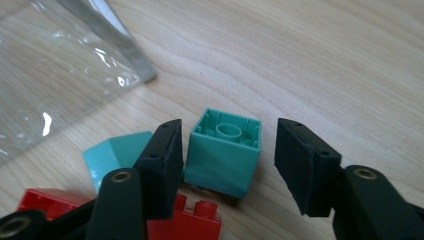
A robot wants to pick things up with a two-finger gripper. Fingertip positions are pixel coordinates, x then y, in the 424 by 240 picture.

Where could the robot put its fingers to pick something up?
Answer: [[124, 89], [155, 49]]

